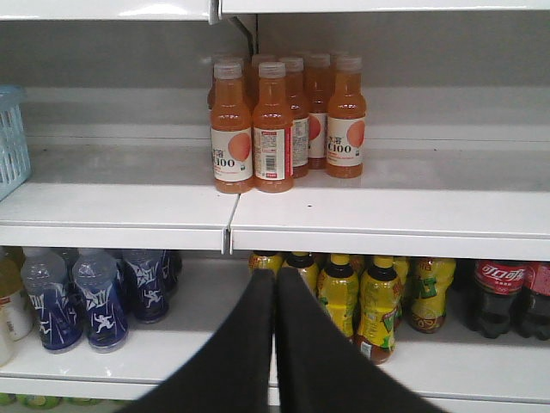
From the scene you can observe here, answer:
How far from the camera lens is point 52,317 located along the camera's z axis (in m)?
0.74

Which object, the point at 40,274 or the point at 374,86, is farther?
the point at 374,86

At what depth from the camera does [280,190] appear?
26.64 inches

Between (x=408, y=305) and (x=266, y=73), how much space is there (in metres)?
0.50

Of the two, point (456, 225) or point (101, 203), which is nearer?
point (456, 225)

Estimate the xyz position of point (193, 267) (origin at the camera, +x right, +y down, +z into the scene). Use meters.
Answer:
(-0.187, 0.174, 0.995)

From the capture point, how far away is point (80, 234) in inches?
23.28

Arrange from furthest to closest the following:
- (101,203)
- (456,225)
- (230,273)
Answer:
(230,273)
(101,203)
(456,225)

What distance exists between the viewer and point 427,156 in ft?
2.68

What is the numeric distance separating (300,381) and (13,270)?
847mm

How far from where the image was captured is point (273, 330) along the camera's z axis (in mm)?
94

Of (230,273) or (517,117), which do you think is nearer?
(517,117)

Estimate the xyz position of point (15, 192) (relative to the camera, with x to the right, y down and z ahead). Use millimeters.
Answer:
(-412, -1, 686)

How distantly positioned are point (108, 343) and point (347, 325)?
1.384 feet

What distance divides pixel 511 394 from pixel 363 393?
0.77m

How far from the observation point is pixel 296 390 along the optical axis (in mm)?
64

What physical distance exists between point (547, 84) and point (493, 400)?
0.56 m

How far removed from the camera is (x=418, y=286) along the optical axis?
0.77m

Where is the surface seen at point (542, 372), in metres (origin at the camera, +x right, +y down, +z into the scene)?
(0.450, 0.300, 0.713)

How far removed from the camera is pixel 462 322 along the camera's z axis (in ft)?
2.69

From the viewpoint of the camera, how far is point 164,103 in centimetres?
86.1

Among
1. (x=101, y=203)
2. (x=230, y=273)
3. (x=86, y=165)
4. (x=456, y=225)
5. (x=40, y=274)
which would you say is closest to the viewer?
(x=456, y=225)

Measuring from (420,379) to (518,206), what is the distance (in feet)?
1.04
